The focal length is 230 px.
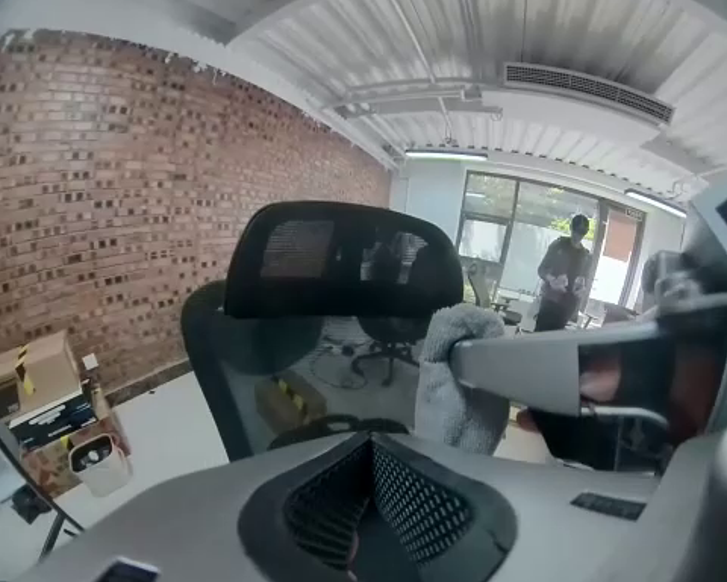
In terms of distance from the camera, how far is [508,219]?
10.307 ft

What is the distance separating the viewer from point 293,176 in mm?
2072

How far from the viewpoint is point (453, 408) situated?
111 mm

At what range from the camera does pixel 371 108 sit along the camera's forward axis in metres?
2.078

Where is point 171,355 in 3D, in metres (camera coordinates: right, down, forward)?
(-1.406, 0.441, 1.362)

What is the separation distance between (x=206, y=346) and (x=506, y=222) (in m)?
3.949

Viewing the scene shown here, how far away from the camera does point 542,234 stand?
297.3cm

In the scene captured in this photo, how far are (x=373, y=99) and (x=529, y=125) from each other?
1816 millimetres

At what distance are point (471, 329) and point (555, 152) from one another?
3.933 meters

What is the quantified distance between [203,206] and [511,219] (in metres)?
3.857

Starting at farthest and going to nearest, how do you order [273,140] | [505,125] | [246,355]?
[505,125] → [273,140] → [246,355]

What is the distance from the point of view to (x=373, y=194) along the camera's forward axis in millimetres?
3409

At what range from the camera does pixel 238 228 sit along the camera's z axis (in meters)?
1.720

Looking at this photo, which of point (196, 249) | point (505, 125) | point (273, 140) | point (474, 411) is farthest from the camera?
point (505, 125)

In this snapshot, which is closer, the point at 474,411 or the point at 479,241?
the point at 474,411

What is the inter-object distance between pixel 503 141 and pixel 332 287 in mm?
3602

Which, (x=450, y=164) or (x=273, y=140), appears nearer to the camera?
(x=273, y=140)

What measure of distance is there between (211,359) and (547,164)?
4208mm

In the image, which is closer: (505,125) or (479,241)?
(505,125)

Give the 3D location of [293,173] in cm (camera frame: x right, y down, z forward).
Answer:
(-68.1, -113.9, 206.6)

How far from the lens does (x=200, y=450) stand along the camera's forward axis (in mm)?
888

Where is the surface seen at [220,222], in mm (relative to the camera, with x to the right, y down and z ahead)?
(-1086, -537, 1574)

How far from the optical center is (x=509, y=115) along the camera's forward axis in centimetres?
162.2
